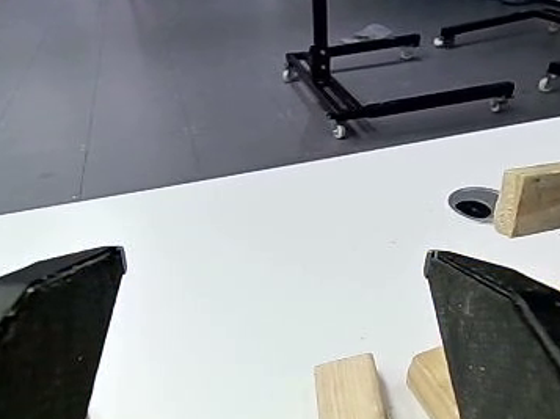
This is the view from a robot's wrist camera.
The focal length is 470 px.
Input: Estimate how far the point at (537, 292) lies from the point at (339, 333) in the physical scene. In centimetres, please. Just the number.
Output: 25.8
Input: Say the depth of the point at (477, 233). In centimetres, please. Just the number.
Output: 39.4
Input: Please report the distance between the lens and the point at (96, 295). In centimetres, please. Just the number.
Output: 8.4
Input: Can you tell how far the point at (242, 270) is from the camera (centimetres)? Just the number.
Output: 37.6
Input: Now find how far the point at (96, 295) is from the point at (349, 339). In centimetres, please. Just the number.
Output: 25.3
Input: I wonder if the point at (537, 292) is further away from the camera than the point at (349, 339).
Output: No.
